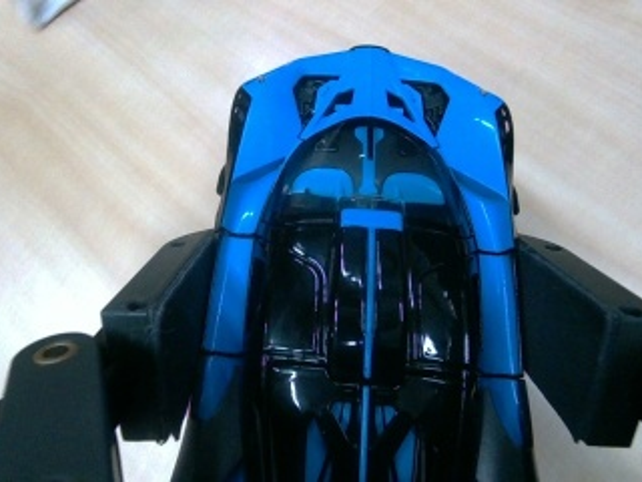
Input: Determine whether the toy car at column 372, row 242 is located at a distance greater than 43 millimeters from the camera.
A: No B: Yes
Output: B: Yes
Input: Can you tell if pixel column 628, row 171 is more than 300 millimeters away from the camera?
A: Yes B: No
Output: B: No
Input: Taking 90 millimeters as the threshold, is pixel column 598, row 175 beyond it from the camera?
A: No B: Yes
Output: B: Yes
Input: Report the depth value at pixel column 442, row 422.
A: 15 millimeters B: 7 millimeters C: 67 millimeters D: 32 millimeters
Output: C: 67 millimeters
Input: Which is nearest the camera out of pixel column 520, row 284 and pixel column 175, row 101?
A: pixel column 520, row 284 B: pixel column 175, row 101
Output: A: pixel column 520, row 284
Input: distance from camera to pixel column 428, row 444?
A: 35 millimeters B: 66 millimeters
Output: B: 66 millimeters
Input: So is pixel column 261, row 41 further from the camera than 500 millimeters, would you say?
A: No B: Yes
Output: A: No
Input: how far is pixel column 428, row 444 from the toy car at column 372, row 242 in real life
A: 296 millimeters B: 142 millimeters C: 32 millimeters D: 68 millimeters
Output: C: 32 millimeters
